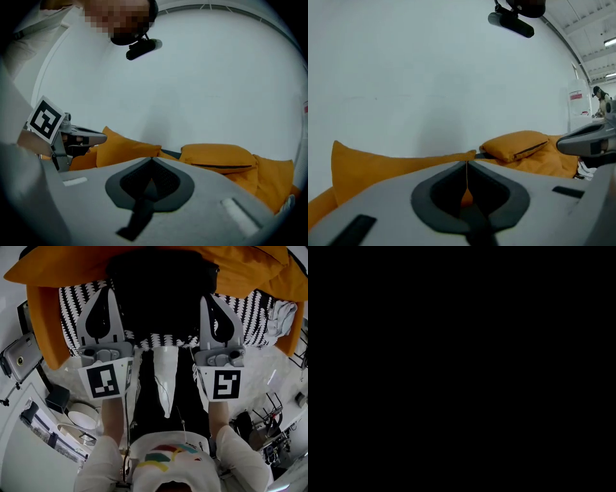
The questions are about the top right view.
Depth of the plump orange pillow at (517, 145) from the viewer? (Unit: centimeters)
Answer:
35.6
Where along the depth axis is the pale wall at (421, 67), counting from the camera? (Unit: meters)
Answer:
0.393
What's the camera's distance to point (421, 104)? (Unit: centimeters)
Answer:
40.0
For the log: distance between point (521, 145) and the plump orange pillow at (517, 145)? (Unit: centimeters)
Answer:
2.4
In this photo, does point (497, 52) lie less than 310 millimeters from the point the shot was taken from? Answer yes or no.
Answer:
no
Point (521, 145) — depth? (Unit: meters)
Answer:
0.359
